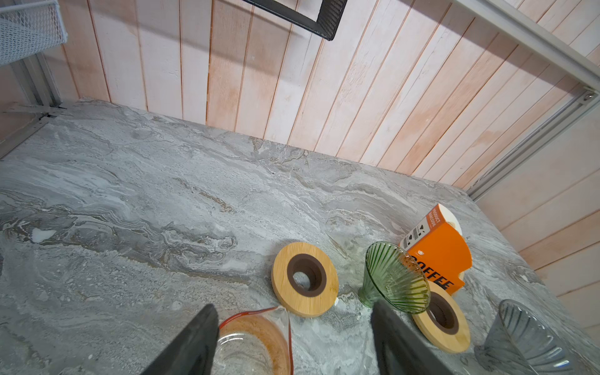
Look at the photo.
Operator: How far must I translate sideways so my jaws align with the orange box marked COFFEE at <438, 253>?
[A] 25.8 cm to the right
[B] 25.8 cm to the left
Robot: A
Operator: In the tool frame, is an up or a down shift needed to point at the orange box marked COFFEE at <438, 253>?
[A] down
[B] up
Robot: A
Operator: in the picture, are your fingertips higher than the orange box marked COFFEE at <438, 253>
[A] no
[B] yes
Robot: A
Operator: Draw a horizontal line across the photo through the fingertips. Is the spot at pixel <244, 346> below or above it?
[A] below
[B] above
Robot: A
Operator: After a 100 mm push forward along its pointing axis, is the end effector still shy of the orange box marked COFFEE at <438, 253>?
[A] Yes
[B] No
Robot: A
